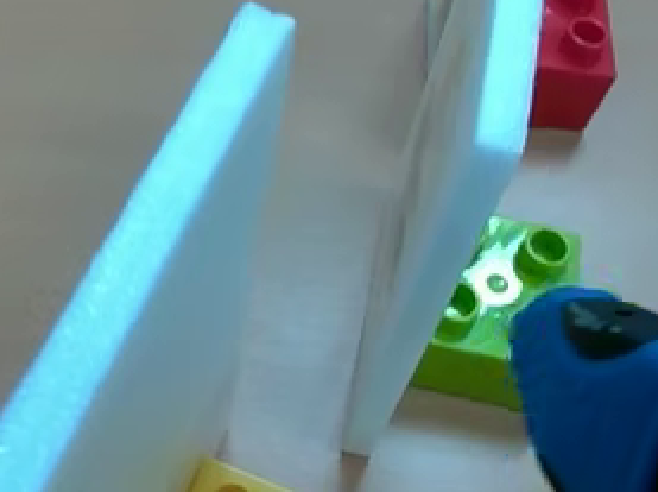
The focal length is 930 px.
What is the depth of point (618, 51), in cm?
24.1
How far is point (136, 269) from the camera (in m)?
0.09
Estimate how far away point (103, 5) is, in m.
0.24
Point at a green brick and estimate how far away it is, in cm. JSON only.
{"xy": [523, 260], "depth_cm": 18.8}
